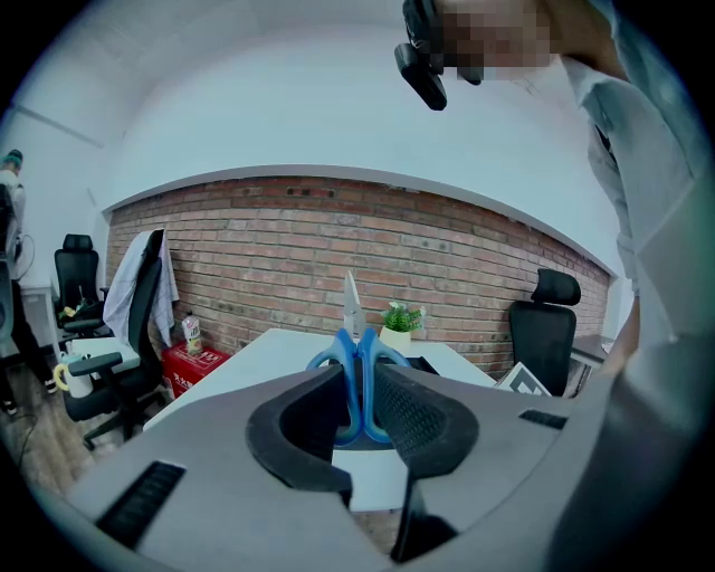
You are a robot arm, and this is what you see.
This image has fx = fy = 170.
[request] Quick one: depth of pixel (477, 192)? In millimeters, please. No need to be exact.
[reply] Pixel (477, 192) sits about 584 mm away.
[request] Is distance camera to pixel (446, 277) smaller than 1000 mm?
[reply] Yep.
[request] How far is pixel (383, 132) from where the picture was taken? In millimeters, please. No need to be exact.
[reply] About 564 mm from the camera.
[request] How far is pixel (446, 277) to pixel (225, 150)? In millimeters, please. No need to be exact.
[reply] They're about 1236 mm apart.
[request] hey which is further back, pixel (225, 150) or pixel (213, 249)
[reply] Pixel (213, 249) is more distant.
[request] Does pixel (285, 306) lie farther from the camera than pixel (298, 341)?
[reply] Yep.
